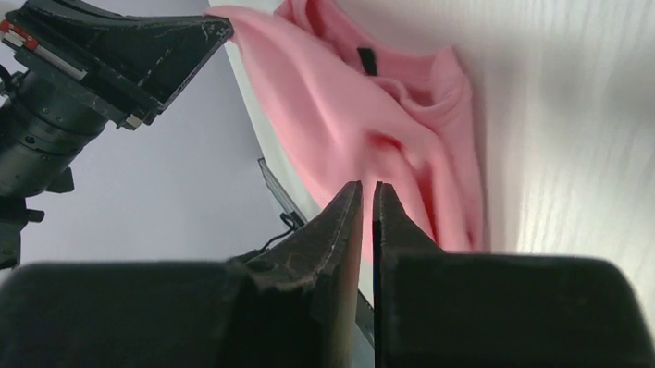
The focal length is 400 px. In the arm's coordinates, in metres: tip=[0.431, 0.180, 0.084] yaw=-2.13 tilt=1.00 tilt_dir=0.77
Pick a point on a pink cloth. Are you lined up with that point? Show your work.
Pink cloth: at (368, 128)
Where the gripper would land, going straight down: (494, 129)
Gap right in the picture ≈ -0.048 m
Gap up in the picture ≈ -0.012 m
Picture right, in the arm's axes = (cos(yaw), sin(yaw)) = (cos(-2.13), sin(-2.13)) = (-0.531, -0.848)
Picture up, in the arm's axes = (-sin(yaw), cos(yaw)) = (0.848, -0.531)
Move = gap right * picture right + gap up * picture up = -0.048 * (-0.531, -0.848) + (-0.012) * (0.848, -0.531) = (0.015, 0.047) m
New position = tip + move = (0.431, 0.180) + (0.015, 0.047) = (0.446, 0.227) m
Distance to move = sqrt(0.015^2 + 0.047^2) = 0.049 m
Lined up (within 0.02 m)? 0.049 >= 0.02, so no
